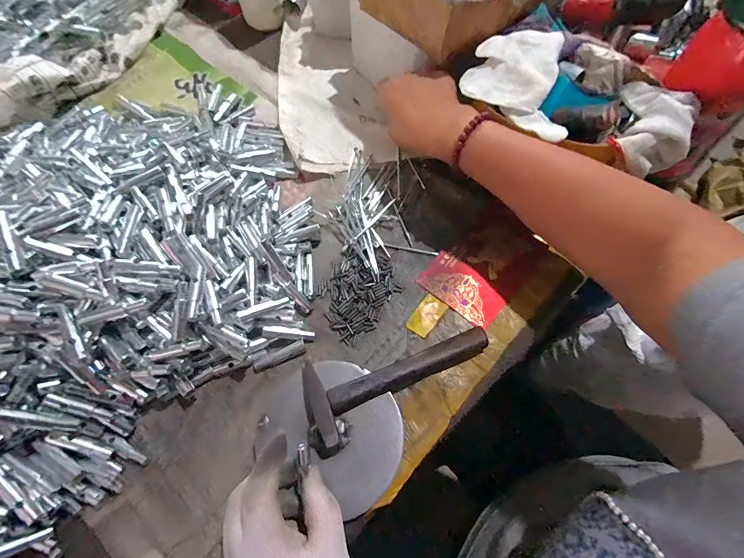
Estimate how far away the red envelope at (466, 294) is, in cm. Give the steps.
Endpoints: (429, 264), (497, 315)
Real size ≈ 9.0 cm
Size in pixels = sqrt((497 - 429)^2 + (315 - 264)^2) = 85 px
Focal length ≈ 360 px
Depth = focal length * real size / size in pixels = 360 * 9.0 / 85 = 38.1 cm
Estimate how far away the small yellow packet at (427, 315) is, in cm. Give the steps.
Endpoints: (438, 299), (413, 333)
Real size ≈ 4.3 cm
Size in pixels = sqrt((438 - 413)^2 + (333 - 299)^2) = 42 px
Depth = focal length * real size / size in pixels = 360 * 4.3 / 42 = 36.9 cm
